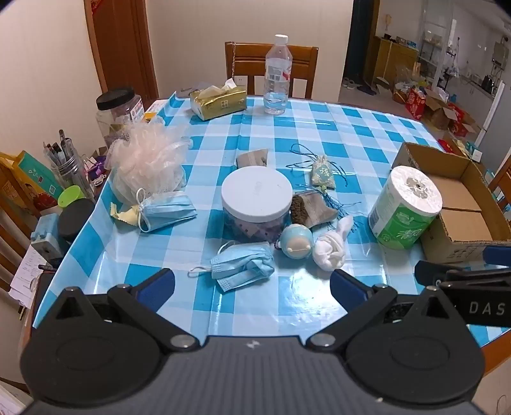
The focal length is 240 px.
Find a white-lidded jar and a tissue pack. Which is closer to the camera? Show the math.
White-lidded jar: pixel (256, 193), depth ≈ 31.2 cm
Tissue pack: pixel (211, 102), depth ≈ 54.6 cm
Depths: 31.2 < 54.6
Closer: white-lidded jar
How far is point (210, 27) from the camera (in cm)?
152.1
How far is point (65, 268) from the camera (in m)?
0.211
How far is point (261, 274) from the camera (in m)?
0.301
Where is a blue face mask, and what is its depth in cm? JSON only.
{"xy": [162, 209], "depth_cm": 33.6}
